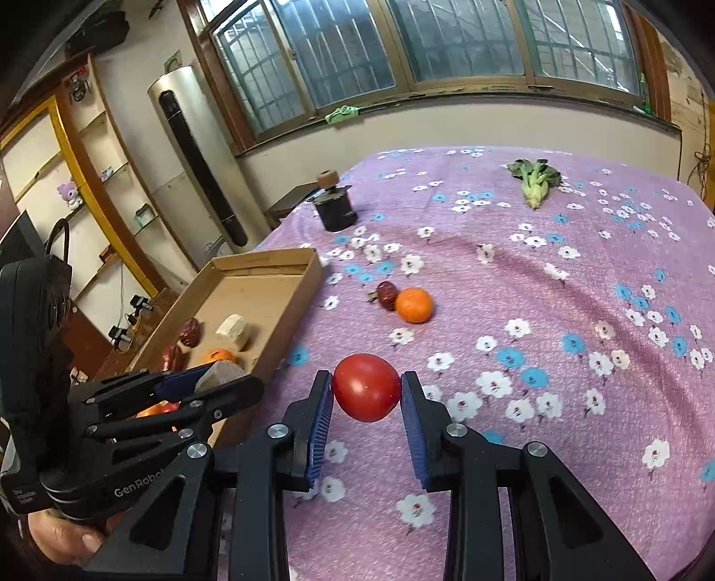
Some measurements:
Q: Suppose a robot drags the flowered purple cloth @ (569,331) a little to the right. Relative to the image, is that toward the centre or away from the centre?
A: Away from the centre
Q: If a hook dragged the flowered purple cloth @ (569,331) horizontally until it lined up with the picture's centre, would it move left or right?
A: Left
